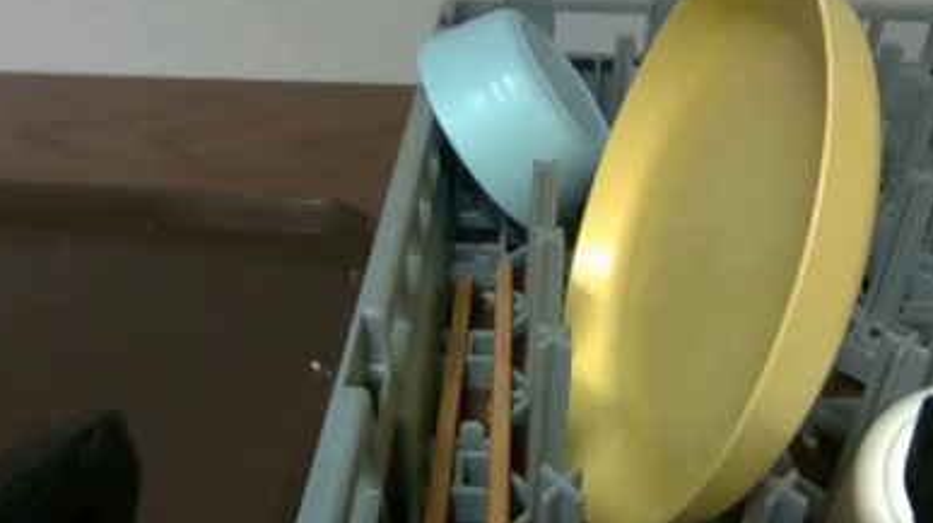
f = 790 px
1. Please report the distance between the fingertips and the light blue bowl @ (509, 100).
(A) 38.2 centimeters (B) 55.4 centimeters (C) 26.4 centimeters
(C) 26.4 centimeters
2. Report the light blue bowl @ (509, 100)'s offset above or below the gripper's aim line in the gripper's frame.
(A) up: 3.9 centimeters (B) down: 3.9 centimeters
(B) down: 3.9 centimeters
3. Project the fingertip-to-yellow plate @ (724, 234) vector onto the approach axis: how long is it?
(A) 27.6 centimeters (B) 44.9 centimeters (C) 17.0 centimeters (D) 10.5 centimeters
(C) 17.0 centimeters
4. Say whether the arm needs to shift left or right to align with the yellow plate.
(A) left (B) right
(B) right
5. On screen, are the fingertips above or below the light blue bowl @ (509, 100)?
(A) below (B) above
(A) below
